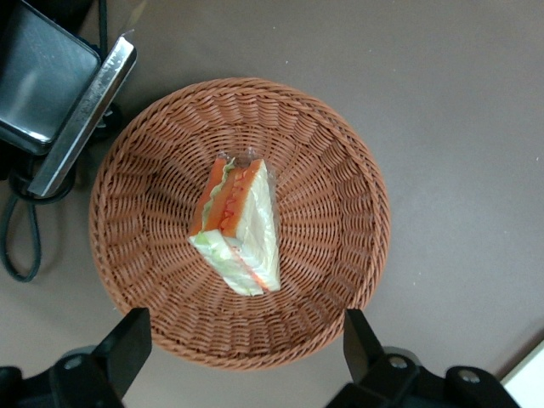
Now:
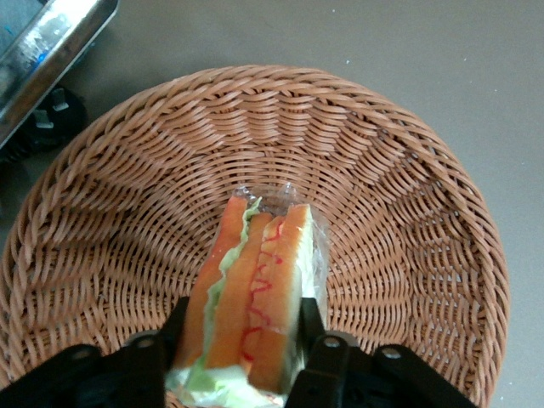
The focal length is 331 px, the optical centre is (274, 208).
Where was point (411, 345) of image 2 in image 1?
[343, 248]
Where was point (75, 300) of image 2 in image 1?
[130, 229]
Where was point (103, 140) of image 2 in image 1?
[136, 132]
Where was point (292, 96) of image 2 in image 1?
[243, 95]
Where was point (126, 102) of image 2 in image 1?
[146, 109]
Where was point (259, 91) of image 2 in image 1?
[222, 94]
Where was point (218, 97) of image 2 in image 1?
[199, 100]
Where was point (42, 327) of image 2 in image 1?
[115, 243]
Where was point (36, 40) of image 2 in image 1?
[99, 84]
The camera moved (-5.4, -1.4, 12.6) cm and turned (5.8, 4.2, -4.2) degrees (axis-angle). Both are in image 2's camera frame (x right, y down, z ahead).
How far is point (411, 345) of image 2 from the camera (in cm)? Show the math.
Same point in image 1: (343, 248)
Lens distortion: small
Corrected for the turn = (343, 248) rotated by (-5.8, -4.2, 4.2) degrees = (315, 286)
Parallax in x = 315 - 411 = -96 px
Pixels from centre = 315 - 274 = 41 px
Depth = (focal length * move right - pixels from centre * move ahead) / parallax = (331 * (-5.4) - 41 * 12.6) / (-96) = (-1787.4 - 516.6) / (-96) = -2304 / (-96) = 24.0 cm
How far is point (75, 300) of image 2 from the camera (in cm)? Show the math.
Same point in image 1: (130, 229)
Lens distortion: small
Corrected for the turn = (130, 229) rotated by (-5.8, -4.2, 4.2) degrees = (96, 252)
Parallax in y = 252 - 300 = -48 px
Pixels from centre = 252 - 208 = 44 px
Depth = (focal length * move down - pixels from centre * move ahead) / parallax = (331 * (-1.4) - 44 * 12.6) / (-48) = (-463.4 - 554.4) / (-48) = -1017.8 / (-48) = 21.2 cm
